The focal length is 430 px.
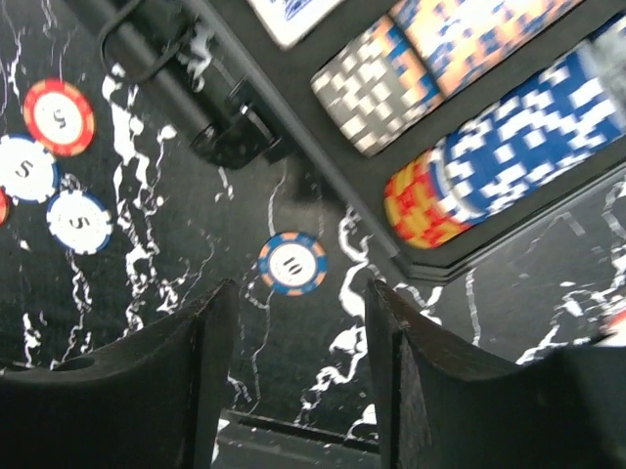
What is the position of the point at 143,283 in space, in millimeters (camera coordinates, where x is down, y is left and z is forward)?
(31, 107, 269)

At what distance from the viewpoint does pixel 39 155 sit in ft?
0.799

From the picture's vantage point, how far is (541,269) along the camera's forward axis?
0.783 ft

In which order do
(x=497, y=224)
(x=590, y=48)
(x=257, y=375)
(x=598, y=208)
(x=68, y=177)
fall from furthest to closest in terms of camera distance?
(x=257, y=375), (x=68, y=177), (x=598, y=208), (x=497, y=224), (x=590, y=48)

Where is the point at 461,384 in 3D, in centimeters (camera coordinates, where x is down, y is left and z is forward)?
(1.9, -1.9, 5.3)

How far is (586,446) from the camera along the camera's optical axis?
3.4 cm

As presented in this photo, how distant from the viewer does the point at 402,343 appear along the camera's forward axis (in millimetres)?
88

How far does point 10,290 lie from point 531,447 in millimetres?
327

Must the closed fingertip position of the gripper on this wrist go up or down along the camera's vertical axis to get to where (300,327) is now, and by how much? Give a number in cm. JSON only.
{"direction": "down", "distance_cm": 4.0}

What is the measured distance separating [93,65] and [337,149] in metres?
0.146

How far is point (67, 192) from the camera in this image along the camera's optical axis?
0.250 meters

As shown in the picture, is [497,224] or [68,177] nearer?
[497,224]

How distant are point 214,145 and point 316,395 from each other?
0.179 metres

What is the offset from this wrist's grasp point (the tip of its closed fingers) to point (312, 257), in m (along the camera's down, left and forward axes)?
(-0.006, -0.005, 0.100)

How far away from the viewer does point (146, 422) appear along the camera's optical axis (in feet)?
0.237

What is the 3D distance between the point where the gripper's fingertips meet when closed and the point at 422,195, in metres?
0.065

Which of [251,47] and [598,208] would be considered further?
[598,208]

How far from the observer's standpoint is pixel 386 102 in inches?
5.98

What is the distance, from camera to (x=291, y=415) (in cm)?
29.5

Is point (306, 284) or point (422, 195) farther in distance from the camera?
point (306, 284)

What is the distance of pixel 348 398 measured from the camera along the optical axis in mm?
285

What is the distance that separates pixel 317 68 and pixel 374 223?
0.220ft

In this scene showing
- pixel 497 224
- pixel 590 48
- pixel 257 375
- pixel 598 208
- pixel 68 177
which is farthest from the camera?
pixel 257 375

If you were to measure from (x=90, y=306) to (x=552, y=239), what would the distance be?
0.287 m

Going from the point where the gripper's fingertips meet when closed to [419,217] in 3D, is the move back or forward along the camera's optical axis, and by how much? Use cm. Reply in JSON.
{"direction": "forward", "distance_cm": 2.6}

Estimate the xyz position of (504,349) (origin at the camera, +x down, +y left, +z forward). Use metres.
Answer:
(0.072, -0.119, 0.260)

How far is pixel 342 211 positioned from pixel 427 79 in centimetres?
10.2
